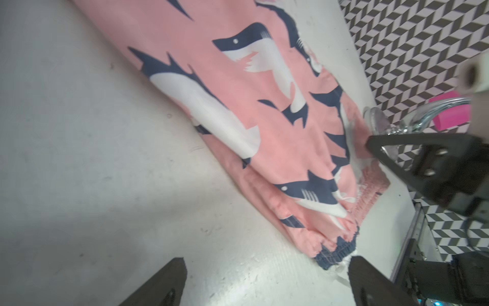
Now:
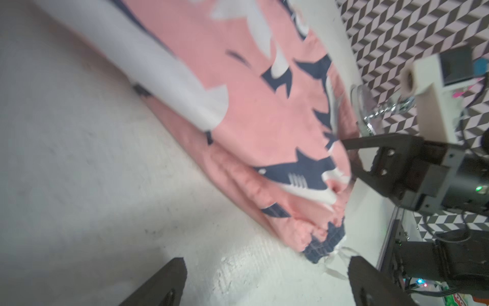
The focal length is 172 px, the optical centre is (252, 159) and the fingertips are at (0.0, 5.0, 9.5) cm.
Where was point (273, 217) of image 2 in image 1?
[289, 227]
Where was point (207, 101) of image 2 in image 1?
[247, 138]
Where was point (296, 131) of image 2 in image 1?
[309, 156]
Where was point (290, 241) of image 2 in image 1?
[303, 248]
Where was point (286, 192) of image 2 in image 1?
[301, 206]
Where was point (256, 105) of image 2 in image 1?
[279, 139]
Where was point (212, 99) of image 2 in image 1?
[251, 135]
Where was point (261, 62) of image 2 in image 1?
[283, 101]
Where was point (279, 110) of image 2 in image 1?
[295, 140]
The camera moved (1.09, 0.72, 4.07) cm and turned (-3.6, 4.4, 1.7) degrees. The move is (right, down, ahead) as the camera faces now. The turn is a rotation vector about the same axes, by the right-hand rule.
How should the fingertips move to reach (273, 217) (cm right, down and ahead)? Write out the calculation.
In image 1: (289, 227)
Lens distortion: small
With the camera's turn undone = (289, 227) rotated by (3.6, -4.4, -1.7) degrees = (276, 213)
Disparity in y = 213 - 217 = -4 px, too small to triangulate
Estimated depth ≈ 13.3 cm
Right of the camera ≈ 1.6 cm
Down from the camera ≈ 4.2 cm
From the fingertips = (right, down, depth) - fingertips = (1.6, 4.2, 13.3) - (0.0, 5.0, 9.5) = (1.6, -0.8, 3.8) cm
If I closed now, would that point be between the fingertips? no
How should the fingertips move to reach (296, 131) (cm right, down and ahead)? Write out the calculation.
In image 1: (309, 156)
Lens distortion: small, but non-square pixels can throw off triangulation
Estimated depth ≈ 13.7 cm
Right of the camera = (x - centre x) · depth / focal length = (296 - 252) · 13.7 / 172 = 3.5 cm
Down from the camera = (y - centre y) · depth / focal length = (131 - 159) · 13.7 / 172 = -2.2 cm
From the fingertips = (right, down, depth) - fingertips = (3.5, -2.2, 13.7) - (0.0, 5.0, 9.5) = (3.5, -7.2, 4.2) cm
If I closed now, would that point be between the fingertips? no
